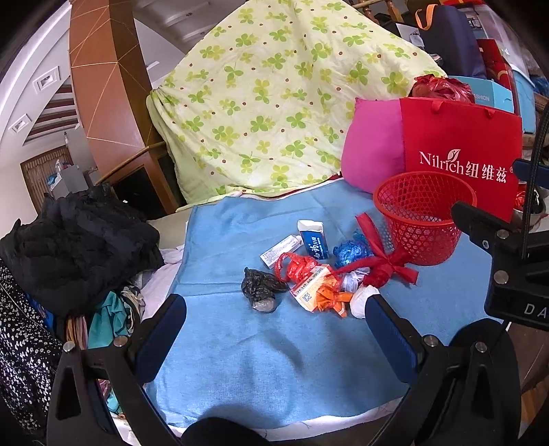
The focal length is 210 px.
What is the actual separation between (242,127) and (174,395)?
1.130m

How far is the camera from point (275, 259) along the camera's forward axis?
1.731ft

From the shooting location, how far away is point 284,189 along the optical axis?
2.999 ft

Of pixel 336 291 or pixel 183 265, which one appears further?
pixel 183 265

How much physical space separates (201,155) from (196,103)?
1.070ft

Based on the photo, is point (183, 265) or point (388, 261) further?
point (183, 265)

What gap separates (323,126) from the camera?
96.1 cm

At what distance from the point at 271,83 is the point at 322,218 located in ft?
2.651

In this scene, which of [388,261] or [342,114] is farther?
[342,114]

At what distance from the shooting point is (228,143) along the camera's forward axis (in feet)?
3.323

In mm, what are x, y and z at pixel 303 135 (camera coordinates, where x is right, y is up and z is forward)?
(153, 526, 1009)

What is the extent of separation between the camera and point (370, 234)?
15.37 inches

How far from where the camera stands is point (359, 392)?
8.95 inches

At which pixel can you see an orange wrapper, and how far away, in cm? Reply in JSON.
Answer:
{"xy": [331, 298], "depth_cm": 34.3}

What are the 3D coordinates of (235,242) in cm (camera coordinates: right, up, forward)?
(-12.9, -2.1, 68.8)

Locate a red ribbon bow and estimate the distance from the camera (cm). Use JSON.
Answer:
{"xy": [381, 264], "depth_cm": 36.2}

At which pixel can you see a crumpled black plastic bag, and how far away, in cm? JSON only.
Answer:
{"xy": [259, 288], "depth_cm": 42.1}

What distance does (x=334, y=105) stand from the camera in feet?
2.678

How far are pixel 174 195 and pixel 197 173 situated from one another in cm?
18.0

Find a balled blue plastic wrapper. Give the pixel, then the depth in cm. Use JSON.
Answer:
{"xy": [351, 250], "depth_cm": 39.9}

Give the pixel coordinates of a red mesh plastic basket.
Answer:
(423,215)

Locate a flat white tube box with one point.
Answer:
(281, 250)

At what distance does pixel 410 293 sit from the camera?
32.9cm
